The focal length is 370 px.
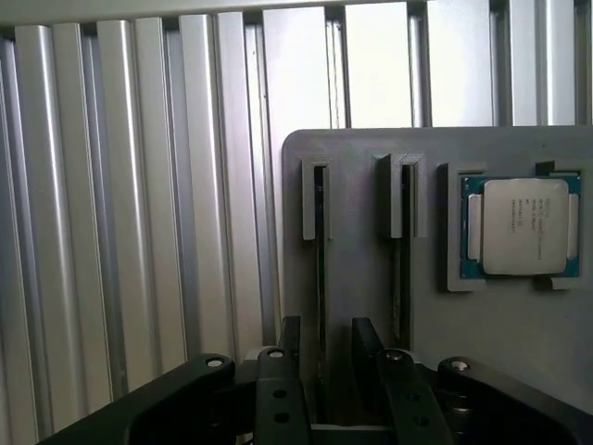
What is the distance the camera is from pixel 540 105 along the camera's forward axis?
17.9 centimetres

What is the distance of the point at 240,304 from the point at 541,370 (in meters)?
0.152

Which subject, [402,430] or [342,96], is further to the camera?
[342,96]

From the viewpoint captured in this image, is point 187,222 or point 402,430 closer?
point 402,430

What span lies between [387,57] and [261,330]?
150mm

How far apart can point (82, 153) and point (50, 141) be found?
0.017 metres

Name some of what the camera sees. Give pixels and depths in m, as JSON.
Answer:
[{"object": "ram", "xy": [321, 251], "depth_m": 0.164}, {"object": "holder", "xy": [361, 260], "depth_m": 0.174}, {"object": "processor chip", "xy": [523, 225], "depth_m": 0.159}]

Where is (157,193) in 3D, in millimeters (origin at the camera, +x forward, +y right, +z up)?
(184, -70, 17)

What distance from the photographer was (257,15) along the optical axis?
0.179m

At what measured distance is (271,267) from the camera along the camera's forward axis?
0.185m

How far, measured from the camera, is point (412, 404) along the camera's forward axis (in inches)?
3.16

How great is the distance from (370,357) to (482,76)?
0.486ft

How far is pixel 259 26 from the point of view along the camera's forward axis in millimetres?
181

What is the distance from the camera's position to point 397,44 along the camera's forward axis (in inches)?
7.01

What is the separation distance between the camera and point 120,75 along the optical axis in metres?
0.181

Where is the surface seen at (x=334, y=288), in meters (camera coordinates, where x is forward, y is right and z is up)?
(0.175, 0.018, -0.030)

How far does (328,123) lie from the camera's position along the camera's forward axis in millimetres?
180

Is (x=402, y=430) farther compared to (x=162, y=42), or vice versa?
(x=162, y=42)
